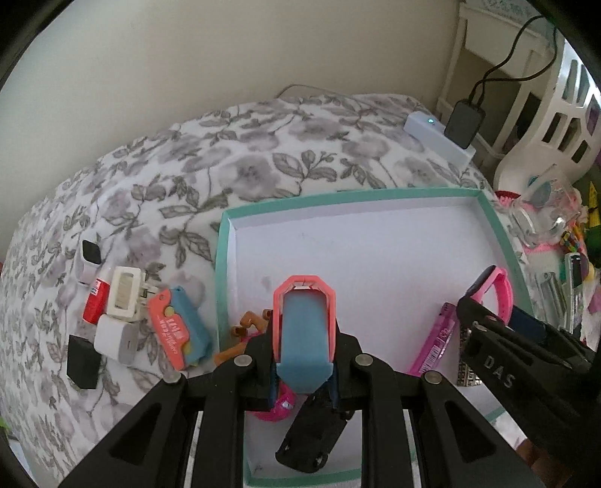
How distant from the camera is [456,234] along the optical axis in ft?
0.696

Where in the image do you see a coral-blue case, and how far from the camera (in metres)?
(176, 330), 0.163 metres

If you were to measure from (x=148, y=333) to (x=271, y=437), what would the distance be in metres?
0.148

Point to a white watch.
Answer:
[89,258]

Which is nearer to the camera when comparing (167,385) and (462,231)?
(167,385)

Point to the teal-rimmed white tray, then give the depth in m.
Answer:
[338, 200], 0.209 m

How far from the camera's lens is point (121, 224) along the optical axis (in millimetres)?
240

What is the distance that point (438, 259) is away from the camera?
0.659 feet

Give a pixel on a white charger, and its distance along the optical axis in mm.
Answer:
(116, 342), 152 mm

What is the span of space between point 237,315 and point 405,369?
148 millimetres

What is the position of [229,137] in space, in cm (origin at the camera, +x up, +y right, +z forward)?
(17.8, -10.4, 29.9)

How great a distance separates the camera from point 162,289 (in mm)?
201

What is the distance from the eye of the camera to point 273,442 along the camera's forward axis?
5.45 inches

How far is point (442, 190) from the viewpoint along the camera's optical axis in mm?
207

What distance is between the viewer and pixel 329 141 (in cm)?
28.2

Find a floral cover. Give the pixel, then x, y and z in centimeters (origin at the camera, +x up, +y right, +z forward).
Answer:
[244,158], at (12.6, -6.9, 26.7)

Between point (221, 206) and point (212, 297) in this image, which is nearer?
point (212, 297)

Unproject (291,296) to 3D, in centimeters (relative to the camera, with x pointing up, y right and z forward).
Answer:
(-1.4, -0.3, 8.5)

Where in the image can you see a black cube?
(82, 360)

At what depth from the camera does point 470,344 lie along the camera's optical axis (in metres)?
0.089

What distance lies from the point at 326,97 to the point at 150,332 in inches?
17.61

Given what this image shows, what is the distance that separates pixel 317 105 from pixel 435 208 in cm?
26.3

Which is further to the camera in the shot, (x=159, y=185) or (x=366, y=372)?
(x=159, y=185)
